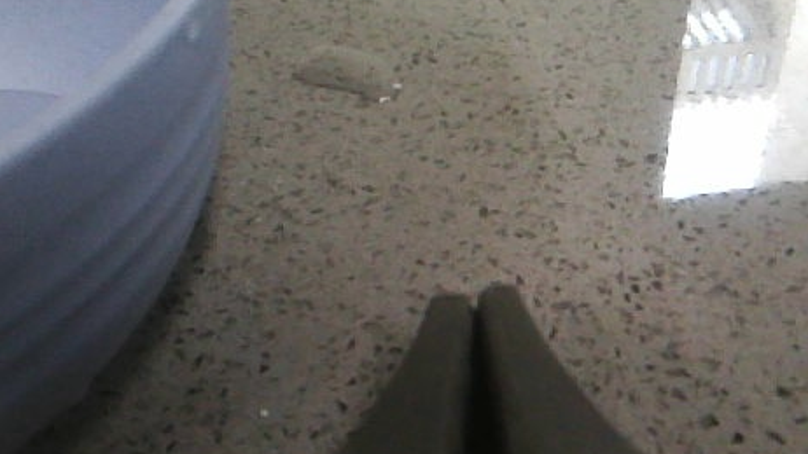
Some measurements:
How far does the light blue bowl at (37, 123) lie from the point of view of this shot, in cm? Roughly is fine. It's 10 cm away.
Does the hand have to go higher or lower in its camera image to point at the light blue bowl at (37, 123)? Up, as the camera sees it.
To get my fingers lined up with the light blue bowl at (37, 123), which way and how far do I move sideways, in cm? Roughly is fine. Should be 5 cm to the left.
